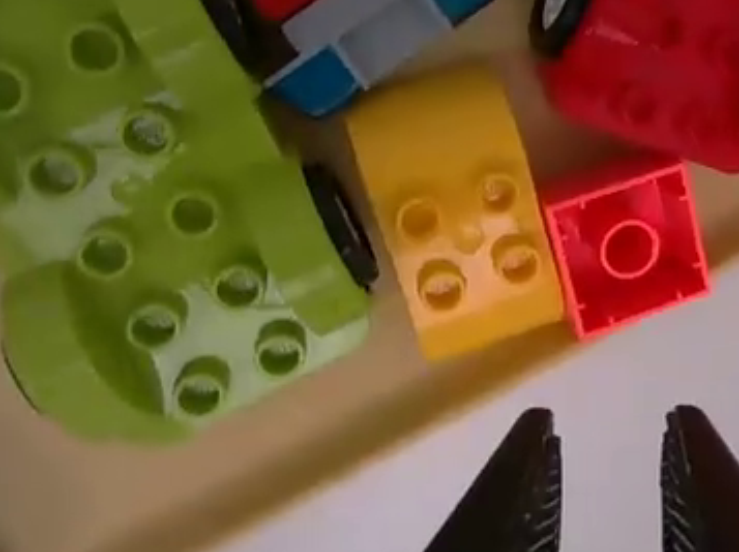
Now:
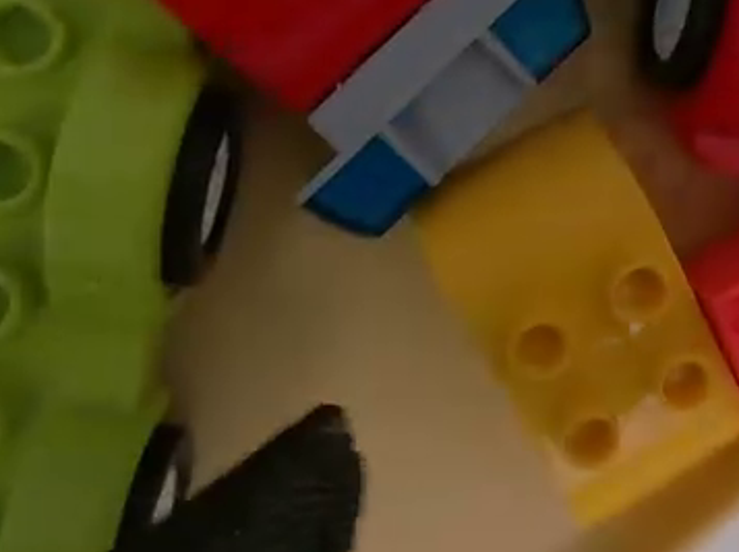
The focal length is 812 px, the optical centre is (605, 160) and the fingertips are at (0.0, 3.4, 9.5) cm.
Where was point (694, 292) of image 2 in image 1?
[538, 202]
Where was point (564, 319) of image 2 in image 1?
[439, 204]
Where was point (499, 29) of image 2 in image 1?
out of view
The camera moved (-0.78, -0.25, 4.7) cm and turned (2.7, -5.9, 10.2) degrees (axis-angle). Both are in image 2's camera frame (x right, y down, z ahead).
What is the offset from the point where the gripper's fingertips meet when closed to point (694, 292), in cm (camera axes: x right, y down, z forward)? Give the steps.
In image 1: (538, 202)
Lens distortion: small
Without the rotation = (538, 202) rotated by (-2.7, 5.9, -10.2) degrees = (633, 244)
Shift in x = 633 - 694 = -61 px
Pixels from centre = 633 - 605 = 28 px
Depth = (focal length · move right - pixels from centre · move ahead) / shift = (812 · (-0.78) - 28 · 4.7) / (-61) = (-633.36 - 131.6) / (-61) = -764.96 / (-61) = 12.5 cm
Right of the camera = (x - centre x) · depth / focal length = (694 - 605) · 12.5 / 812 = 1.4 cm
Down from the camera = (y - centre y) · depth / focal length = (292 - 160) · 12.5 / 812 = 2.0 cm
Offset = (right, down, depth) - fingertips = (1.4, 2.0, 12.5) - (0.0, 3.4, 9.5) = (1.4, -1.4, 3.0) cm
Is that point where the fingertips would close? no
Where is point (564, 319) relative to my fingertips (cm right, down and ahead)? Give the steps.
In image 1: (439, 204)
Lens distortion: small
Without the rotation = (439, 204) rotated by (-2.7, 5.9, -10.2) degrees = (537, 262)
Shift in y = 262 - 319 = -57 px
Pixels from centre = 262 - 160 = 102 px
Depth = (focal length · move down - pixels from centre · move ahead) / shift = (812 · (-0.25) - 102 · 4.7) / (-57) = (-203 - 479.4) / (-57) = -682.4 / (-57) = 12.0 cm
Right of the camera = (x - centre x) · depth / focal length = (564 - 605) · 12.0 / 812 = -0.6 cm
Down from the camera = (y - centre y) · depth / focal length = (319 - 160) · 12.0 / 812 = 2.3 cm
Offset = (right, down, depth) - fingertips = (-0.6, 2.3, 12.0) - (0.0, 3.4, 9.5) = (-0.6, -1.1, 2.5) cm
Is that point where the fingertips would close? no
